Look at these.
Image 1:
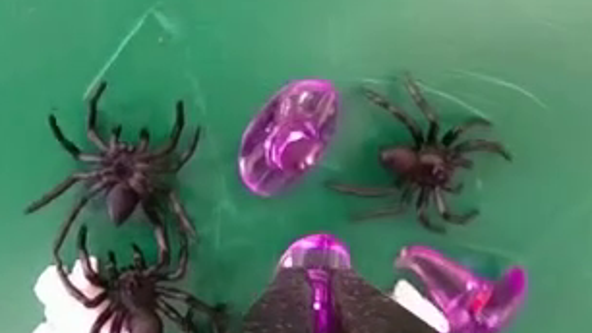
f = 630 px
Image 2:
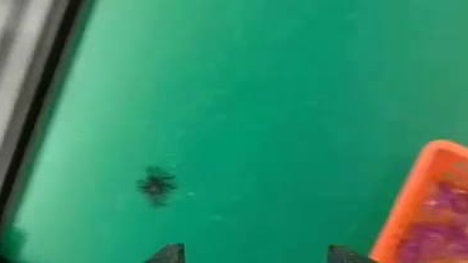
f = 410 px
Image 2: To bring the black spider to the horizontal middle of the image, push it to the right.
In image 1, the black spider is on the right.
